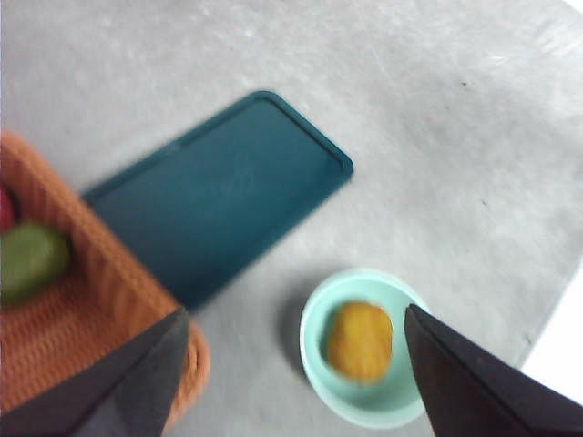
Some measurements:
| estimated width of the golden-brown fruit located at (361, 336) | 53 mm |
